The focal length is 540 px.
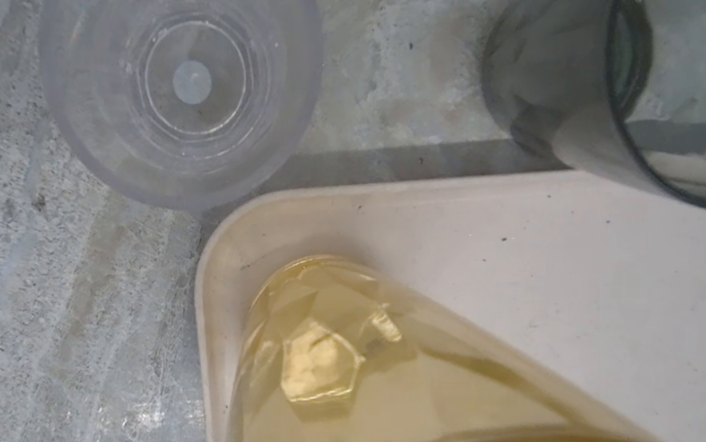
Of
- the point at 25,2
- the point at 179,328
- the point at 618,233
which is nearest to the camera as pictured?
the point at 25,2

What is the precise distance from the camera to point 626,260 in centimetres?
22.6

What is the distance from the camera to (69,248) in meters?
0.180

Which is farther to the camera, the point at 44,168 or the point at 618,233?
the point at 618,233

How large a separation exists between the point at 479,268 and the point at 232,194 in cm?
9.5

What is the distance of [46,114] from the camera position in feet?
0.563

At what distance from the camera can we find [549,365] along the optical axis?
227 millimetres

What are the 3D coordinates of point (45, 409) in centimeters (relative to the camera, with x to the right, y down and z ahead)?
(-12.1, 7.0, 18.7)

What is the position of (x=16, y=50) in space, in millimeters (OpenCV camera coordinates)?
(-115, -55, 166)

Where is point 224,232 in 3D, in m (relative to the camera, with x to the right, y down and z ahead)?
(-0.046, 0.004, 0.186)

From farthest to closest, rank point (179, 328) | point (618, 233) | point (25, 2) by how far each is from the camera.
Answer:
point (618, 233) > point (179, 328) > point (25, 2)

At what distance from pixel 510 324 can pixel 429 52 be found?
3.91 inches

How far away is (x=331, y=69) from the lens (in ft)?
0.632

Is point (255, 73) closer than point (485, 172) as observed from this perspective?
Yes

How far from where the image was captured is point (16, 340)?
7.11 inches

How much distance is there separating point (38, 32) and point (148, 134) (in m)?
0.048

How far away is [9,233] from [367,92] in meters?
0.138

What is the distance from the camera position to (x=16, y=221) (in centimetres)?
17.4

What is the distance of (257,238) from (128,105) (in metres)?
0.062

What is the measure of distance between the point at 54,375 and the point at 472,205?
168mm

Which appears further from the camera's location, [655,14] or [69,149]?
[655,14]

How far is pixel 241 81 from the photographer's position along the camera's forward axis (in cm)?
18.4

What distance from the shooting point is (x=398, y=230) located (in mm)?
204
